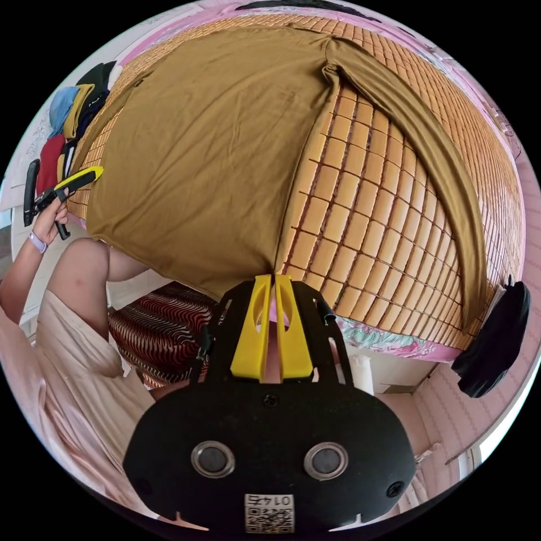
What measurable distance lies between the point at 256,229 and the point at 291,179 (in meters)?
0.070

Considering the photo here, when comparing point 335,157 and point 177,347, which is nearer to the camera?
point 335,157

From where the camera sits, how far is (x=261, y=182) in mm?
165

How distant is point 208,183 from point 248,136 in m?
0.080

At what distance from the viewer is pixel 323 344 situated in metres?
0.068

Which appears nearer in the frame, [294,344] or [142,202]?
[294,344]

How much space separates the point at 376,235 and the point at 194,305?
0.497 meters

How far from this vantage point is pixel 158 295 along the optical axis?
48.8cm

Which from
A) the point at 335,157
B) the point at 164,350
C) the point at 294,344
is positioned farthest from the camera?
the point at 164,350

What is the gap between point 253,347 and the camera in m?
0.067

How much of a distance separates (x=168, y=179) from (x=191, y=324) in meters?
0.348

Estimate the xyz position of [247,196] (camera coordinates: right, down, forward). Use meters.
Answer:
(-0.028, -0.093, 0.171)

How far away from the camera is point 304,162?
0.152 m

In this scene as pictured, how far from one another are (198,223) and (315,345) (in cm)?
18.9

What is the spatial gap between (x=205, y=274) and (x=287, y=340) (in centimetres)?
16.9

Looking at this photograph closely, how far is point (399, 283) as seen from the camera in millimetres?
170

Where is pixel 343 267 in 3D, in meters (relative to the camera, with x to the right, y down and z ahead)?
(0.084, -0.011, 0.174)

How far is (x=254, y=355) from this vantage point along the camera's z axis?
0.209 feet

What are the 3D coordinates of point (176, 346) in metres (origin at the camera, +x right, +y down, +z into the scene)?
(-0.222, 0.164, 0.311)

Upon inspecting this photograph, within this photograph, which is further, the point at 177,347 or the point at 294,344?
the point at 177,347

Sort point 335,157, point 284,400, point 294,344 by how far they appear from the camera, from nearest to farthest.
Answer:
point 284,400 < point 294,344 < point 335,157

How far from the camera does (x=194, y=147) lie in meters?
0.158

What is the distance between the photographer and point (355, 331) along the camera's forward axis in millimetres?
203
